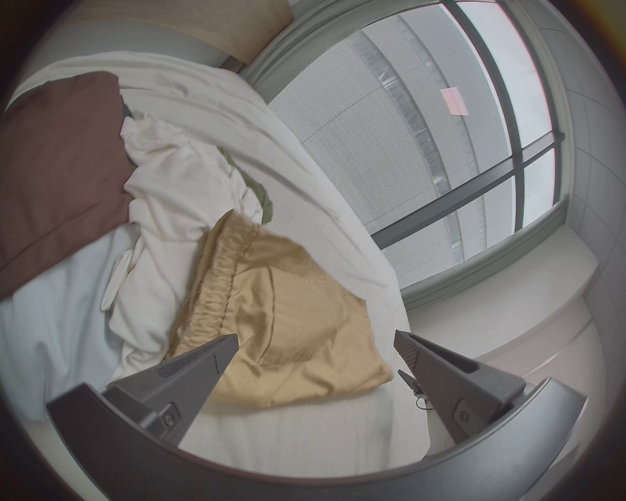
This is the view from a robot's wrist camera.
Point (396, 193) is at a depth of 119.4 centimeters.
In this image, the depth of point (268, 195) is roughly 36.2 centimeters.
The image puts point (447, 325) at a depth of 143.1 centimeters.
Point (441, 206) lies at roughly 112.6 centimeters from the camera.
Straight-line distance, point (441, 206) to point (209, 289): 155.1 centimeters.
